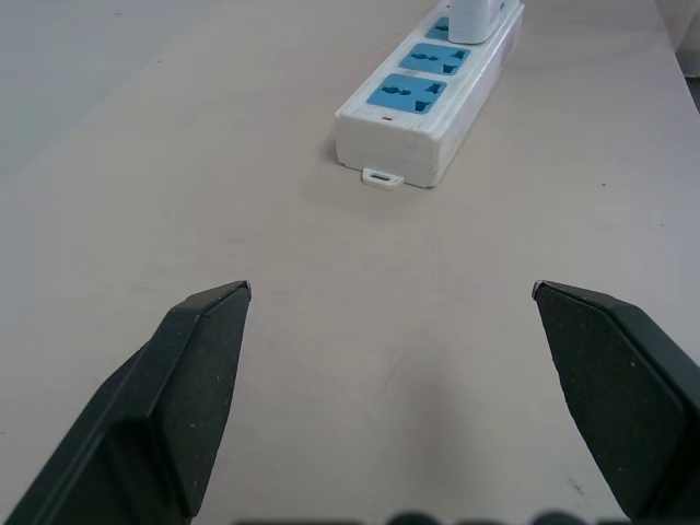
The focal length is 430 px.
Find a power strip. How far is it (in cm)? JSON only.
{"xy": [428, 96], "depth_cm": 21.4}
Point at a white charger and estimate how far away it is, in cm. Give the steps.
Location: (477, 18)
Edge pixels: (448, 22), (498, 22)
Span in the image = 498 − 448 = 50 px
Real span ≈ 2.9 cm
Distance = focal length × real span / span in the image = 430 × 2.9 / 50 = 24.9 cm
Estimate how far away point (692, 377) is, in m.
0.061
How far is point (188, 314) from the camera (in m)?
0.075
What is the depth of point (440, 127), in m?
0.200
